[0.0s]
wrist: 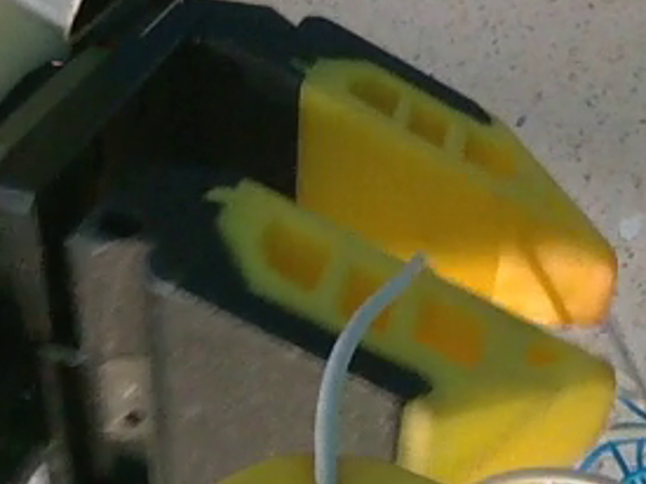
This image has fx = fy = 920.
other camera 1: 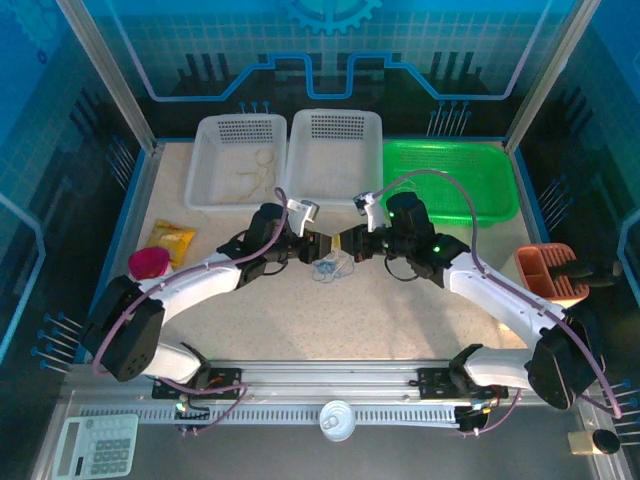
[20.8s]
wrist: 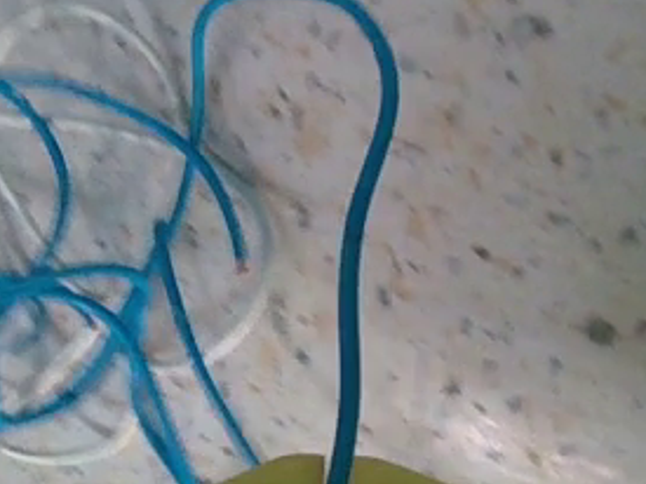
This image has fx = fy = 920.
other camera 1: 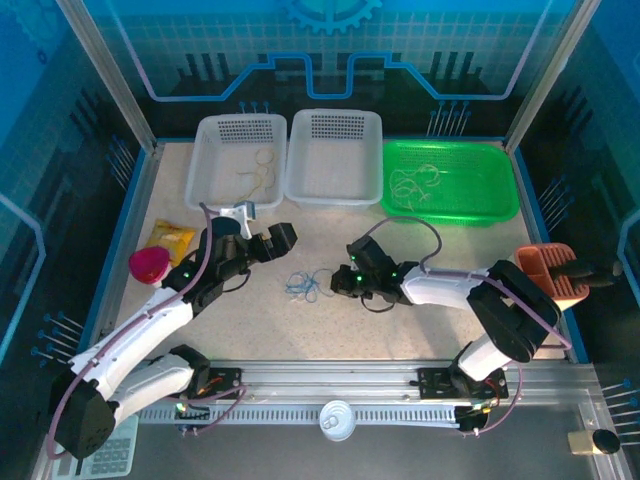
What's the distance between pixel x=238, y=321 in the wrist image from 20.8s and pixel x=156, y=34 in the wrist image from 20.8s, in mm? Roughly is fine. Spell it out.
forty-eight millimetres
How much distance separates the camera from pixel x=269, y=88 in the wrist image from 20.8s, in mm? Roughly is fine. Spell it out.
one hundred thirty-five millimetres
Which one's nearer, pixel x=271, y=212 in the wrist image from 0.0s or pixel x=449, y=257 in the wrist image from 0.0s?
pixel x=271, y=212 in the wrist image from 0.0s
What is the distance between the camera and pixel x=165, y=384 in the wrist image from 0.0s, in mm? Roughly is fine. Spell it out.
one hundred twenty-three millimetres
